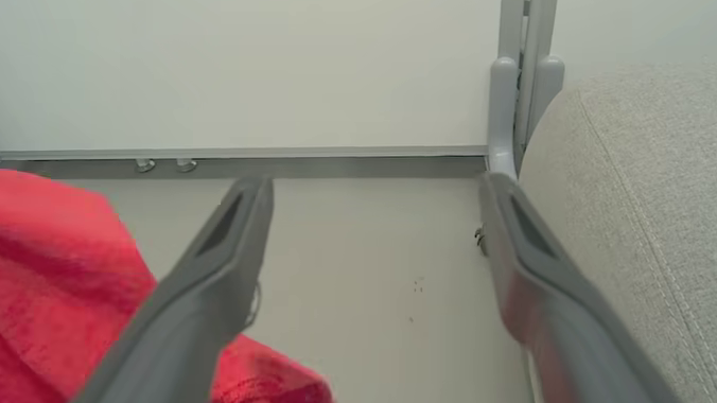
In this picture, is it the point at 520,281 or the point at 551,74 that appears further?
the point at 551,74

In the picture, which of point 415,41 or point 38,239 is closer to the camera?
point 38,239

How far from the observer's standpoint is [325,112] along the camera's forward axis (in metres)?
0.863

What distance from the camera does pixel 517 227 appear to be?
94 mm

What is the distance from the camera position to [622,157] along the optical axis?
0.387 m

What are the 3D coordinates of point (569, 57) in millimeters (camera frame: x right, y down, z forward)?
(316, -215, 761)

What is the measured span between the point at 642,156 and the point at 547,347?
35.3cm

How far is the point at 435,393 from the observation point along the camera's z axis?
2.021 feet

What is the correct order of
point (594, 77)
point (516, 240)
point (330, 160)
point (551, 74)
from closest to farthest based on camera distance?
point (516, 240) → point (594, 77) → point (551, 74) → point (330, 160)

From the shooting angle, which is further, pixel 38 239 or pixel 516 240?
pixel 38 239

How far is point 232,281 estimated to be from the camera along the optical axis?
87mm

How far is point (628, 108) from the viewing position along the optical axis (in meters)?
0.424

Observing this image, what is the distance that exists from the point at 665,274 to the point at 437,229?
1.716 ft

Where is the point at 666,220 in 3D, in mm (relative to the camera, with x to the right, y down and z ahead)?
(192, 11, 327)

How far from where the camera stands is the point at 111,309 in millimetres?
195

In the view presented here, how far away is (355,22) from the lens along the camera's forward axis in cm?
76.3

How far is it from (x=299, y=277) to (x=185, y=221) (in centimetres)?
25.3

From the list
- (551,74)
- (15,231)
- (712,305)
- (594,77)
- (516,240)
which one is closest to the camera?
(516,240)

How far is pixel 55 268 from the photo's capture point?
0.185m

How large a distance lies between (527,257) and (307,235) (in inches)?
30.16

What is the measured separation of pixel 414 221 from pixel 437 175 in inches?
5.20

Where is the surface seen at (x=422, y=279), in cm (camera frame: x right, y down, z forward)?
(9.0, 10.8, 75.0)

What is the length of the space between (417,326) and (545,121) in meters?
0.313
